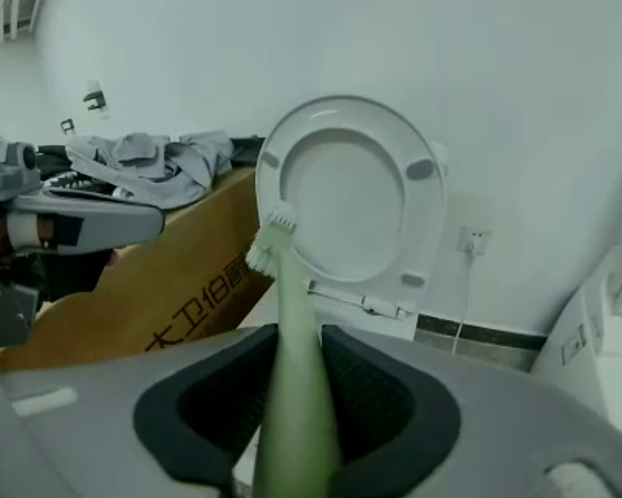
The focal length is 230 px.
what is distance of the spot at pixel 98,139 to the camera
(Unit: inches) Looks like 15.4 in.
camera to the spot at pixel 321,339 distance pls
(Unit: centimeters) Roughly 10.7 cm.
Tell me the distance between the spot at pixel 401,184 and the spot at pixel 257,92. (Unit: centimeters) approx 51.2 cm
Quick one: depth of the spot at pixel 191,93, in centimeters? Around 66.2 cm.
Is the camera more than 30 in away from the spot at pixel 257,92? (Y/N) N
